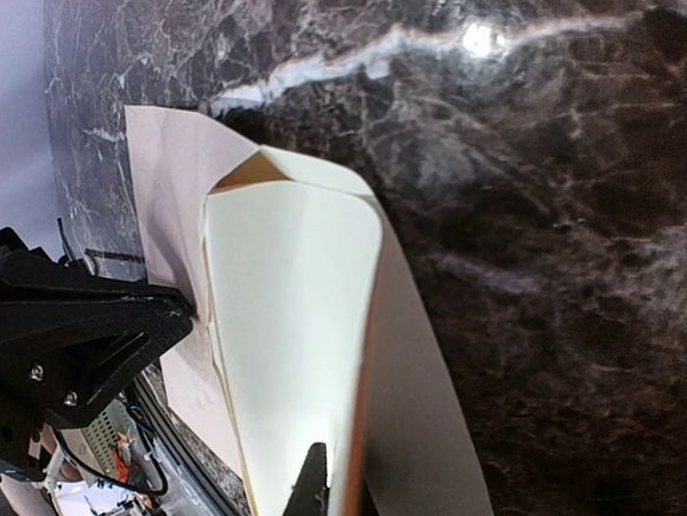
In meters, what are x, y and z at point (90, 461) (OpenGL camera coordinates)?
(-0.494, -0.407, -0.629)

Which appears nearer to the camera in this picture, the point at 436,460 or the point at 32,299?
the point at 436,460

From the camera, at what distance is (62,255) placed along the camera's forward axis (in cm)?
48.0

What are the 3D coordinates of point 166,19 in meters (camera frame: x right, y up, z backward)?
(-0.054, 0.074, -0.103)

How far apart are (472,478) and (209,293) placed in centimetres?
9.6

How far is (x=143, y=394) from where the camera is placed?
0.975 feet

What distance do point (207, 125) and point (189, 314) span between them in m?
0.068

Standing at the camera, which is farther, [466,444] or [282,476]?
[282,476]

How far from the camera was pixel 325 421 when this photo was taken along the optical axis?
99mm

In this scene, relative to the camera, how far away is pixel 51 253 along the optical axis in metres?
0.468

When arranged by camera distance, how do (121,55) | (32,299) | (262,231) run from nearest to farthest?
(262,231) → (32,299) → (121,55)

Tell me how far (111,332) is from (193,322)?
3.3 cm

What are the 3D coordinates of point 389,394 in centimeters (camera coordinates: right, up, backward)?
(0.9, -2.7, -7.9)

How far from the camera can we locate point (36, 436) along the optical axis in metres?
0.126

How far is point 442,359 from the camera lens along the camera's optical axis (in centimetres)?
6.7

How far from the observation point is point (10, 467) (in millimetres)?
104

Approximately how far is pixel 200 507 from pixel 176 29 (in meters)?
0.323

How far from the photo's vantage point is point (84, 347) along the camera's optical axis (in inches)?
5.62

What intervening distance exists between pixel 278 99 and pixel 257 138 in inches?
0.47

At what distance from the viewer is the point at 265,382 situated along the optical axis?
11.8 cm

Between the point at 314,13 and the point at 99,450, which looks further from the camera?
the point at 99,450

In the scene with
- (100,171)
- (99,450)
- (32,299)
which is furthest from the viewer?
(99,450)

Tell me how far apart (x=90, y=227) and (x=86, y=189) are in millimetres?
33
